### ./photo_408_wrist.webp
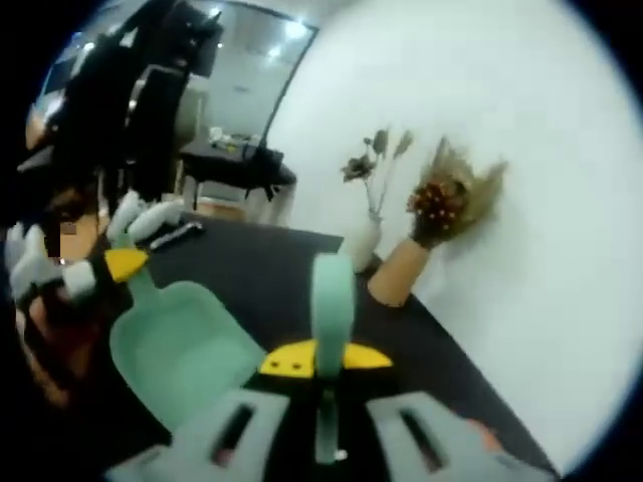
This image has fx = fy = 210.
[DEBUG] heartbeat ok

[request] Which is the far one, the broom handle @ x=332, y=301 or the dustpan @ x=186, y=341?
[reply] the dustpan
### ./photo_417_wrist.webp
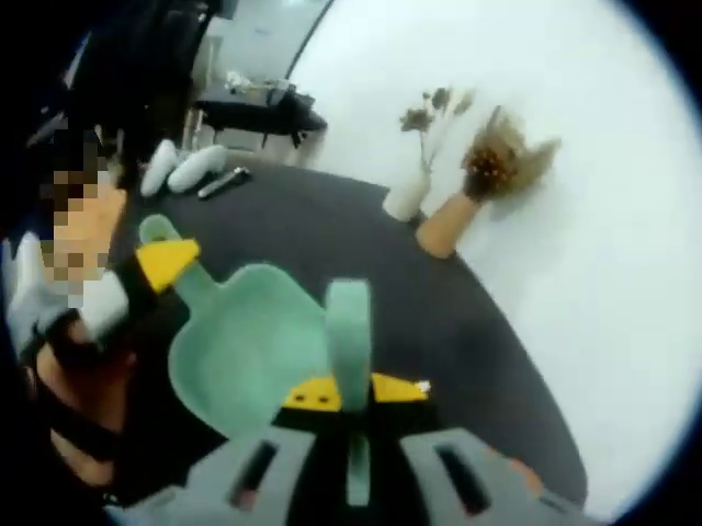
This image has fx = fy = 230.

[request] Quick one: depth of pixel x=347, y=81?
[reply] 89.6 cm
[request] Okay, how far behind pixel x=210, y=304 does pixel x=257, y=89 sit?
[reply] 78.5 cm
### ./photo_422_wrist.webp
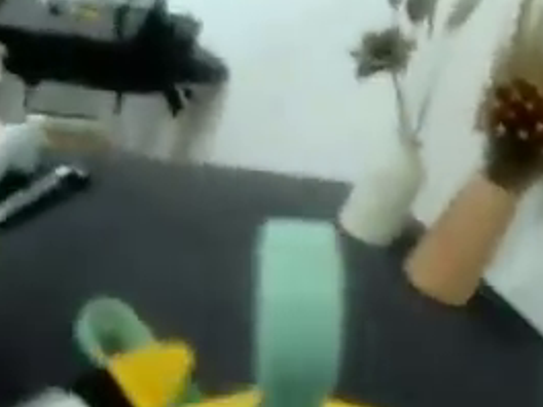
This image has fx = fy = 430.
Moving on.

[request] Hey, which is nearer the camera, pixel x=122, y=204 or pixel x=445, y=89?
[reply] pixel x=122, y=204
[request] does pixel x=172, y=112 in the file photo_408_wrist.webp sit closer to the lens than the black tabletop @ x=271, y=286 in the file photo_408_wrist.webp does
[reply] nope
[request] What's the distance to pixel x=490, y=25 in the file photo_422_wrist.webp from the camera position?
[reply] 53.9 cm
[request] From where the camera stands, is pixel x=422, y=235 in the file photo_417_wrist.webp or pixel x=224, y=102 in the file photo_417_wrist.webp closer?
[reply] pixel x=422, y=235 in the file photo_417_wrist.webp
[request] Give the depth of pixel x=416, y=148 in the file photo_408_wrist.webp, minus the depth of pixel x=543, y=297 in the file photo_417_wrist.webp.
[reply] 15.1 cm
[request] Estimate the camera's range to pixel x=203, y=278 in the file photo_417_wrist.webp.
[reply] 13.2 cm
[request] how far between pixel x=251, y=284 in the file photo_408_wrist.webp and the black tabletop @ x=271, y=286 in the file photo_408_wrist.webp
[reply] 3.3 cm
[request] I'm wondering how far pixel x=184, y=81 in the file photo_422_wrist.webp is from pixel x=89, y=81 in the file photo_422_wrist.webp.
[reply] 26.3 cm
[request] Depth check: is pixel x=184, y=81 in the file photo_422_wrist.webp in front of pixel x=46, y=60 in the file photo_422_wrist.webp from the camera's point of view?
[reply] nope
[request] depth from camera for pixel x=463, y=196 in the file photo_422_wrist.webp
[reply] 42.0 cm
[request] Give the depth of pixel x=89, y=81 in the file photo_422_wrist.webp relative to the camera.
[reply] 101.6 cm
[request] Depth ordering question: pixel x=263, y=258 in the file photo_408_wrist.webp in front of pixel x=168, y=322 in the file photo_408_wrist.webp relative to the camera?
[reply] nope
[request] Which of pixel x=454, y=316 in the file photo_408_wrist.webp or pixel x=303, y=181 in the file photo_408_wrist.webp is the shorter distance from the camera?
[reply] pixel x=454, y=316 in the file photo_408_wrist.webp
